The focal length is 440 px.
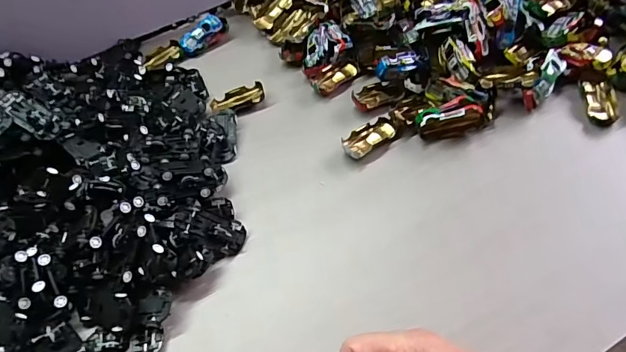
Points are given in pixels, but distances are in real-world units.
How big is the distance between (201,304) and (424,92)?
0.310 metres

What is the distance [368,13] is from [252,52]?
15.8 cm

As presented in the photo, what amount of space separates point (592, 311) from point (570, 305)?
0.015 metres

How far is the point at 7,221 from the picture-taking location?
16.34 inches

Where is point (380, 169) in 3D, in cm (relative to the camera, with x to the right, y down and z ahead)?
(6.8, -0.6, 44.4)

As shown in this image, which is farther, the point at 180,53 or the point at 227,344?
the point at 180,53

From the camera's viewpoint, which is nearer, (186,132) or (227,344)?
(227,344)

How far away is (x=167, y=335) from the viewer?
0.368 meters

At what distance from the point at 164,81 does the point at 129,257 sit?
0.251 meters

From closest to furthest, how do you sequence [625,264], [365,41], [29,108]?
[625,264] < [29,108] < [365,41]

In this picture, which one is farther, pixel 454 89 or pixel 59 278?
pixel 454 89

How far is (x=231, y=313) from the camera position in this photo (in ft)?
1.217

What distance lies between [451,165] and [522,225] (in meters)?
0.085

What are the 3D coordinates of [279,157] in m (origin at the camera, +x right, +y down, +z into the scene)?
(-0.035, -0.020, 0.471)

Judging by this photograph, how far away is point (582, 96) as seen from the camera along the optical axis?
462mm

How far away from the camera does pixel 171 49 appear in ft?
1.902

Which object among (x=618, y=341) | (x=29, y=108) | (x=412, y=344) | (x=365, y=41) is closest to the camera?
(x=412, y=344)

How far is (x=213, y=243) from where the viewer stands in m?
0.398

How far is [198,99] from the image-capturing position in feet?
1.664

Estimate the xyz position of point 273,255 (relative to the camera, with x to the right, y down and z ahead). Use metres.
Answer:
(-0.036, 0.072, 0.401)

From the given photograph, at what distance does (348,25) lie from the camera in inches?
21.06

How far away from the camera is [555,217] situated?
1.332 feet

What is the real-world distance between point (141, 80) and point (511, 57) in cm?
42.8
